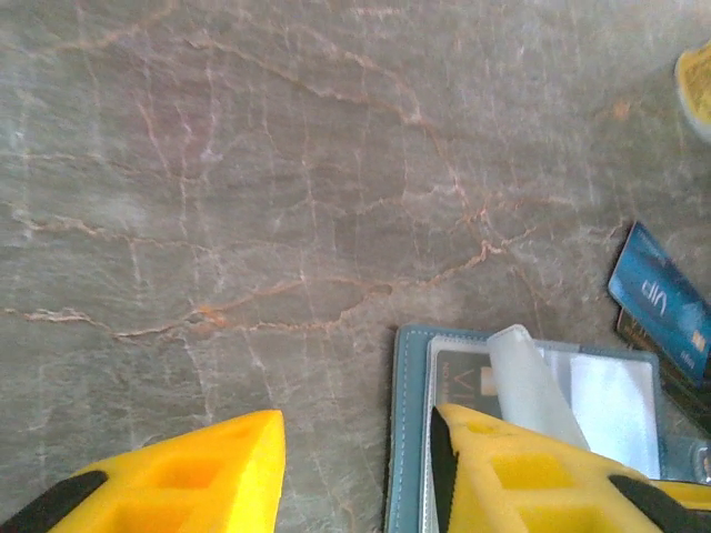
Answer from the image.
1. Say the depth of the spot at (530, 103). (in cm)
23.2 cm
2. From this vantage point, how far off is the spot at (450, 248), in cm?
19.0 cm
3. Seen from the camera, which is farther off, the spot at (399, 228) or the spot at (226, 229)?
the spot at (399, 228)
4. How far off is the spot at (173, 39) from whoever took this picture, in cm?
15.5 cm
